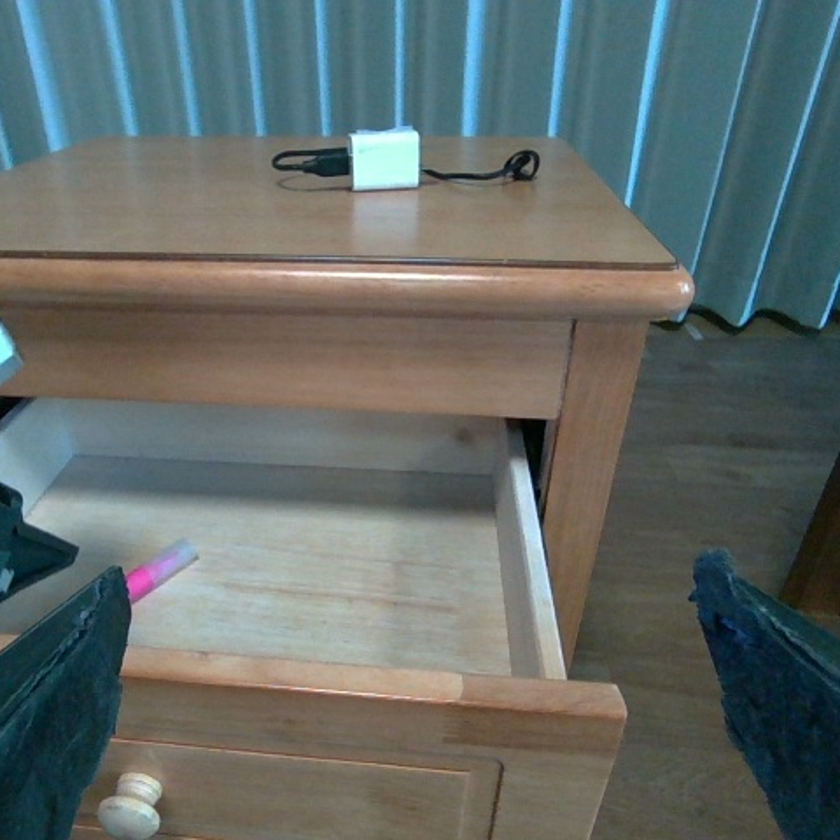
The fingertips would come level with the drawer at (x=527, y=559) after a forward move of 19.7 cm.
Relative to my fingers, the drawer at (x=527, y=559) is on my right.
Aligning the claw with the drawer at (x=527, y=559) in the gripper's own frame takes 8.3 cm right and 16.4 cm down.
